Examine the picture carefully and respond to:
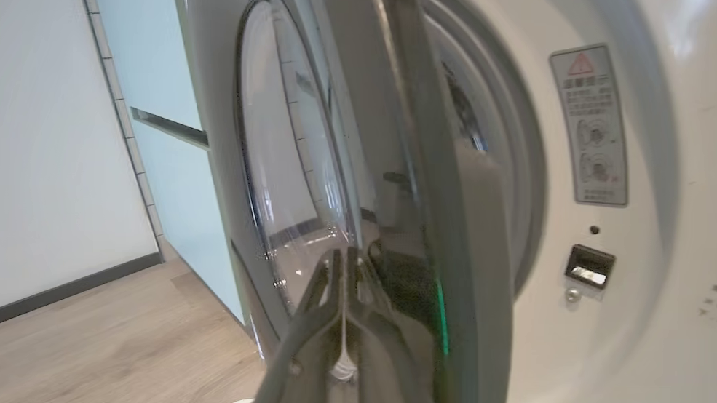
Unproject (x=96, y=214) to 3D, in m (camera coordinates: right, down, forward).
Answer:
(-0.868, 0.042, 1.132)

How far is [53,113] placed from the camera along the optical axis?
3.269 ft

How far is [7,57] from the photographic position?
90.4 cm

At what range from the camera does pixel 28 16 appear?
0.907 m

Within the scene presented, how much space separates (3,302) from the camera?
1.021 meters

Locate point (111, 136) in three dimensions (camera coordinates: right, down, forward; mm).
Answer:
(-787, -208, 1100)

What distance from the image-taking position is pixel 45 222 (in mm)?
1054

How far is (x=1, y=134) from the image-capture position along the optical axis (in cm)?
93.6

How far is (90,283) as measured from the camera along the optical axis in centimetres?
115.9

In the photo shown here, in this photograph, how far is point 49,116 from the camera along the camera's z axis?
991mm

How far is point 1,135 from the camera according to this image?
0.937 meters

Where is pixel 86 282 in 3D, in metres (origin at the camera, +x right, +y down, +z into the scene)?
(-0.929, 0.277, 1.152)
